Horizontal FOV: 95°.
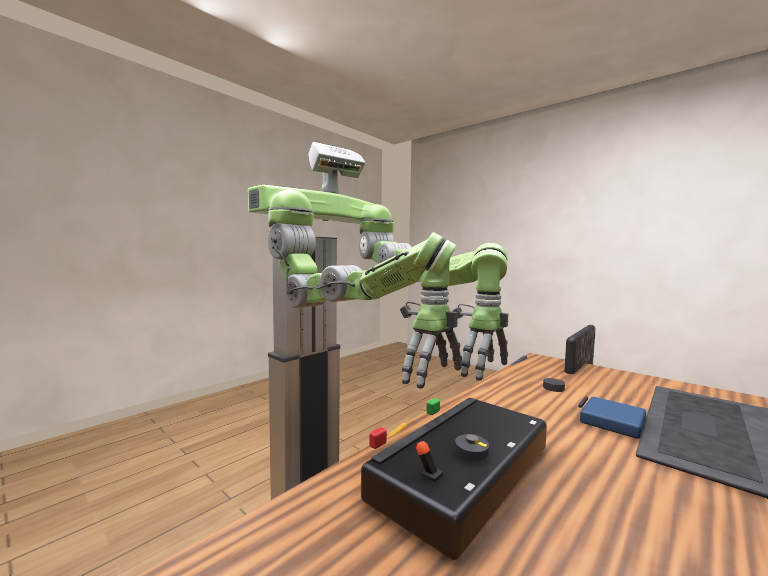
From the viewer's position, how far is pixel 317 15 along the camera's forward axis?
7.765 ft

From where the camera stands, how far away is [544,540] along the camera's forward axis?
0.744 meters

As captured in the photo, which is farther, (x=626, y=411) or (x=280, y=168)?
(x=280, y=168)

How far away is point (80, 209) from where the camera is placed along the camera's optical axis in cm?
280.7

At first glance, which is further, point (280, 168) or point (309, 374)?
point (280, 168)

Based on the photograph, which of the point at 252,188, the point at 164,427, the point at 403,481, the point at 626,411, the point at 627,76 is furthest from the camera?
the point at 627,76

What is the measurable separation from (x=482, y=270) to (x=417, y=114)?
12.248 ft

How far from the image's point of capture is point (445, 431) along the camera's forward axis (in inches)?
39.35

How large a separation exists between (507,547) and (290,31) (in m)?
3.145

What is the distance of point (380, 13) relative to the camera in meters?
2.338

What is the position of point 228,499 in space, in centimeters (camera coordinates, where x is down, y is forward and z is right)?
(119.6, 198.4, -87.9)

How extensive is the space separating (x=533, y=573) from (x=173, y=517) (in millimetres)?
1938

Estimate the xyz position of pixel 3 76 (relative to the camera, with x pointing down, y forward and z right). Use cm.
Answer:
(-147.7, 245.1, -265.7)

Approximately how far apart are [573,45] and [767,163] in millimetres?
1771

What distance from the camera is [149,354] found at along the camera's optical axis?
10.635 feet

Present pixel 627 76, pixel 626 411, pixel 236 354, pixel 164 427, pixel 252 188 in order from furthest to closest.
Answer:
pixel 236 354 → pixel 627 76 → pixel 164 427 → pixel 626 411 → pixel 252 188

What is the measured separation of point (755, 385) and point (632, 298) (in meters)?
1.066

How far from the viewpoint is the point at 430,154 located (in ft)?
15.518

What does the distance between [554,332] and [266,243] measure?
132.76 inches

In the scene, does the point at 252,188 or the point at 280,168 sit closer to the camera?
the point at 252,188

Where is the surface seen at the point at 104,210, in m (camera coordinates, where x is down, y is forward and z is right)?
(-0.645, 2.921, -2.326)

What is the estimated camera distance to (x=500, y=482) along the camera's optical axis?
817mm

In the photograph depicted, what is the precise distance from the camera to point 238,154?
372.8 cm
